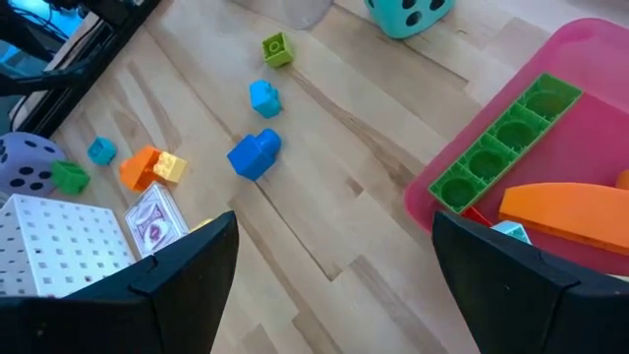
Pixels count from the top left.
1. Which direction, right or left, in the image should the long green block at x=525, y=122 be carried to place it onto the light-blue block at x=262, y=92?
Left
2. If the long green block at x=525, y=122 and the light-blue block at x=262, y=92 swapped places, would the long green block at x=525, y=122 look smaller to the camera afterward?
Yes
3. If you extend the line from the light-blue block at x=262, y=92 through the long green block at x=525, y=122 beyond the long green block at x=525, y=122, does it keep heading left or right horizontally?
Right
